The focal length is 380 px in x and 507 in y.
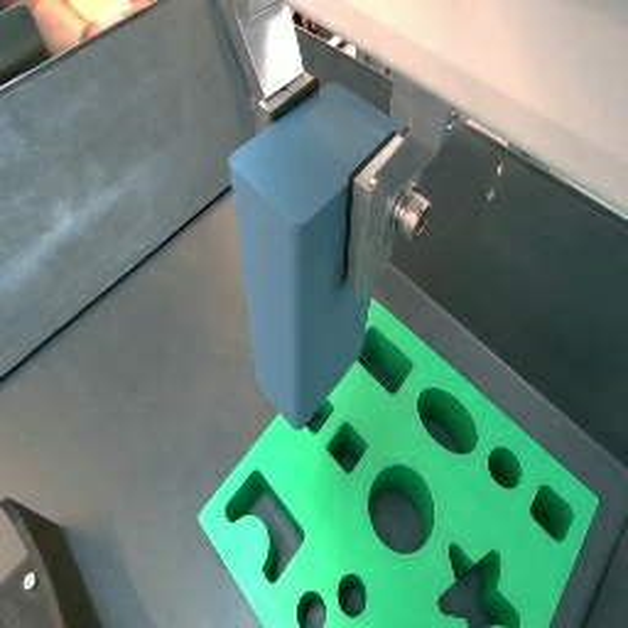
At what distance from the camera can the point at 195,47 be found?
51.4cm

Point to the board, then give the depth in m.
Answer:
[455, 504], 0.305 m

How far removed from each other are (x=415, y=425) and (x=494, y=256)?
0.512 ft

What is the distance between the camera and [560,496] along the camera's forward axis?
0.993 feet

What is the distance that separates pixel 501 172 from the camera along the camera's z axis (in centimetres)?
35.2

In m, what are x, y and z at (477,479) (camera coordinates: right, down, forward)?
(0.140, 0.102, 0.312)

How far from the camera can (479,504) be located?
0.304 m

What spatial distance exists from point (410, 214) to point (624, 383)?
335 millimetres

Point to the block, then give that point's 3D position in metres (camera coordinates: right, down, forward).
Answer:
[300,271], at (-0.002, -0.010, 0.116)

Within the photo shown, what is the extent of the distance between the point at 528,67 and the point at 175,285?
0.474 metres

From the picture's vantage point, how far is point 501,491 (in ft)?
1.007

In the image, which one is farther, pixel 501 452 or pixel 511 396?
pixel 511 396

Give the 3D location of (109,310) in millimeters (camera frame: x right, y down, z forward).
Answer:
(-249, -3, 479)

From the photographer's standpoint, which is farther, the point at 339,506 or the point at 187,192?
the point at 187,192

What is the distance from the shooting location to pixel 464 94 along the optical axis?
0.070 meters

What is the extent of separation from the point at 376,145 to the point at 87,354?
1.458ft

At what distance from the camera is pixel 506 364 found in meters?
0.410

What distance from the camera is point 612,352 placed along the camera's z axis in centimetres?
32.9
